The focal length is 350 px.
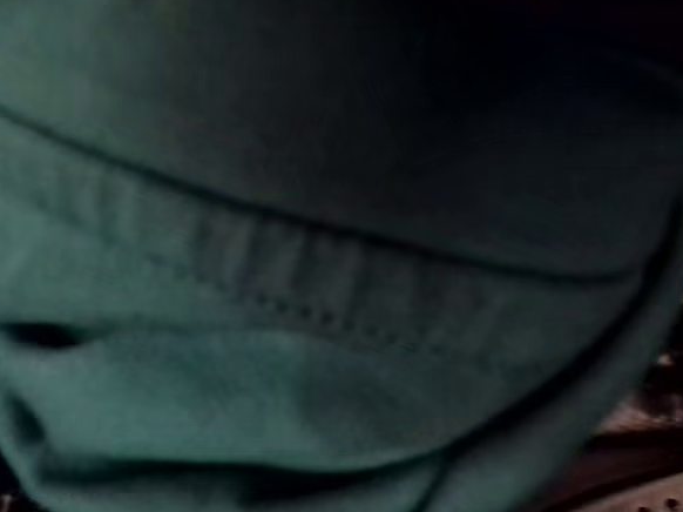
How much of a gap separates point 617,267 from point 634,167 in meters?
0.018

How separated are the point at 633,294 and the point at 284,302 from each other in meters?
0.067

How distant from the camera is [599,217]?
0.063 meters

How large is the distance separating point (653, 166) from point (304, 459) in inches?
3.25

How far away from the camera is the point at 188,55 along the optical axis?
0.056 m

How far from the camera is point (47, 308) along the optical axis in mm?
68

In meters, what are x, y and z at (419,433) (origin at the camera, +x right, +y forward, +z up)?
(0.015, 0.066, -0.034)

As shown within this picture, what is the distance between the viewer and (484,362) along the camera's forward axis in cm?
6.5

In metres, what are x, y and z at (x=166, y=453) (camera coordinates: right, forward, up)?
(-0.033, 0.068, -0.038)

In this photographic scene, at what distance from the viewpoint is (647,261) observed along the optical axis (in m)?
0.068

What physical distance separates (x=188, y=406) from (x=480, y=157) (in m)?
0.068

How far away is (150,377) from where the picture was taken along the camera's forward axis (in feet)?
0.213

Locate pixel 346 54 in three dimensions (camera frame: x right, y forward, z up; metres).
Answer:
(0.001, 0.055, 0.031)

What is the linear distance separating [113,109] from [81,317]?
1.51 inches

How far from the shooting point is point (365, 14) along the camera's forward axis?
5.4 centimetres

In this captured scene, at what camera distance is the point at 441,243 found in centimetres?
6.1

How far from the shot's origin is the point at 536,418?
6.7 centimetres

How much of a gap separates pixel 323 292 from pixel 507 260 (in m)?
0.033
